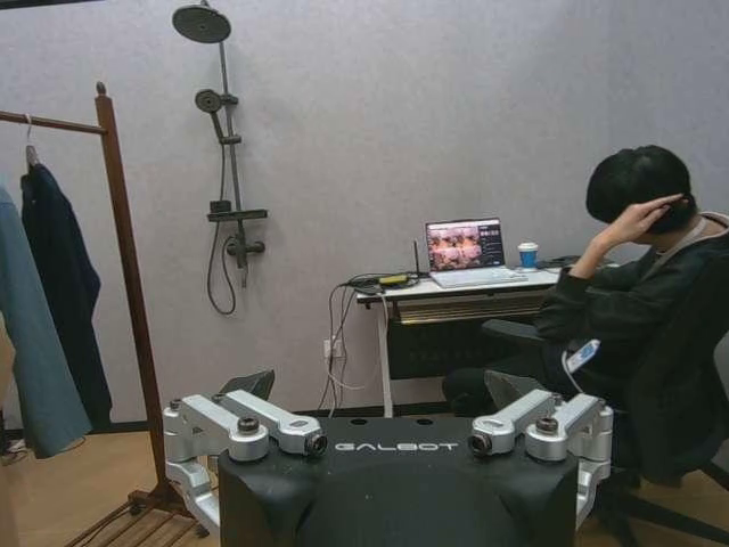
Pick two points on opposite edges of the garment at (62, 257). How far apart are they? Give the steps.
Physical size ≈ 64.3 cm
Opposite edges: (33, 165), (110, 407)
Size in the image = √((110 - 33)² + (407 - 165)²) = 254 px
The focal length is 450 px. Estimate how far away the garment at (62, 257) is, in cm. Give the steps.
Distance from the camera = focal length · physical size / size in the image = 450 · 64.3 / 254 = 113.9 cm
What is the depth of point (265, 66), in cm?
212.0
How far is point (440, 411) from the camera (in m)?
2.258
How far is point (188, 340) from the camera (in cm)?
231.2
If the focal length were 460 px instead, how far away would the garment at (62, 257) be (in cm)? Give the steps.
Distance from the camera = focal length · physical size / size in the image = 460 · 64.3 / 254 = 116.4 cm
